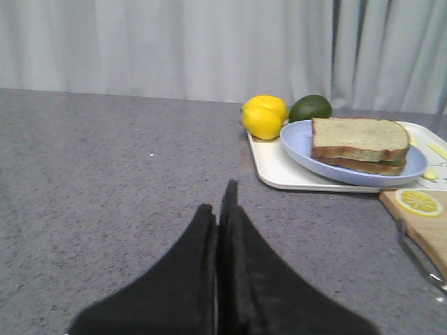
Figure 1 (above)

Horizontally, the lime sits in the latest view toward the right.
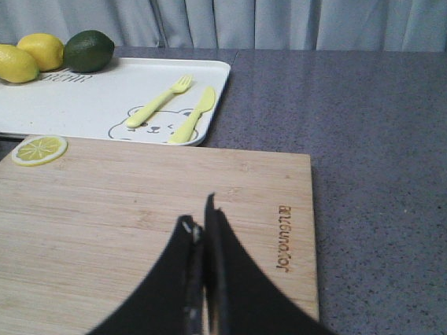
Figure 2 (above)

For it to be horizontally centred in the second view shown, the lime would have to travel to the right.
